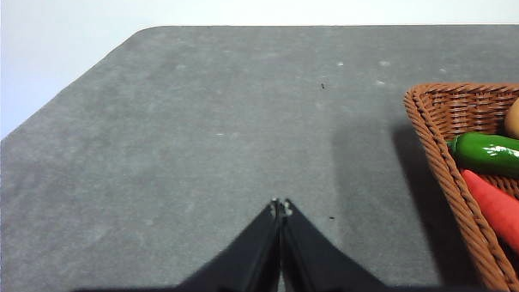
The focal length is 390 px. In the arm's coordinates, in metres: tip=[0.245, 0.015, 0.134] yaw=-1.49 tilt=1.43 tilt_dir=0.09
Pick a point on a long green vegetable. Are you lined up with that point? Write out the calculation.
Long green vegetable: at (502, 156)
Where the gripper would land if it went straight down: below the picture
Offset right in the picture: about 0.176 m
Offset up in the picture: about 0.174 m
Picture right, in the arm's axes = (cos(yaw), sin(yaw)) = (cos(-1.49), sin(-1.49)) = (0.081, -0.997)
Picture up, in the arm's axes = (-sin(yaw), cos(yaw)) = (0.997, 0.081)
Move = offset right * picture right + offset up * picture up = 0.176 * (0.081, -0.997) + 0.174 * (0.997, 0.081) = (0.188, -0.161) m
New position = tip + move = (0.245, 0.015) + (0.188, -0.161) = (0.433, -0.146) m
Distance to move = sqrt(0.188^2 + (-0.161)^2) = 0.248 m
Lined up (within 0.02 m)? 0.248 >= 0.02, so no
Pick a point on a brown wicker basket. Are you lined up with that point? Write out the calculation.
Brown wicker basket: at (449, 184)
Where the gripper would land if it went straight down: below the picture
Offset right in the picture: about 0.103 m
Offset up in the picture: about 0.105 m
Picture right, in the arm's axes = (cos(yaw), sin(yaw)) = (cos(-1.49), sin(-1.49)) = (0.081, -0.997)
Picture up, in the arm's axes = (-sin(yaw), cos(yaw)) = (0.997, 0.081)
Move = offset right * picture right + offset up * picture up = 0.103 * (0.081, -0.997) + 0.105 * (0.997, 0.081) = (0.113, -0.094) m
New position = tip + move = (0.245, 0.015) + (0.113, -0.094) = (0.358, -0.079) m
Distance to move = sqrt(0.113^2 + (-0.094)^2) = 0.147 m
Lined up (within 0.02 m)? 0.147 >= 0.02, so no
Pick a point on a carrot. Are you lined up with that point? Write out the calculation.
Carrot: at (514, 223)
Where the gripper would land if it went straight down: below the picture
Offset right in the picture: about 0.144 m
Offset up in the picture: about 0.095 m
Picture right, in the arm's axes = (cos(yaw), sin(yaw)) = (cos(-1.49), sin(-1.49)) = (0.081, -0.997)
Picture up, in the arm's axes = (-sin(yaw), cos(yaw)) = (0.997, 0.081)
Move = offset right * picture right + offset up * picture up = 0.144 * (0.081, -0.997) + 0.095 * (0.997, 0.081) = (0.106, -0.136) m
New position = tip + move = (0.245, 0.015) + (0.106, -0.136) = (0.351, -0.121) m
Distance to move = sqrt(0.106^2 + (-0.136)^2) = 0.172 m
Lined up (within 0.02 m)? 0.172 >= 0.02, so no
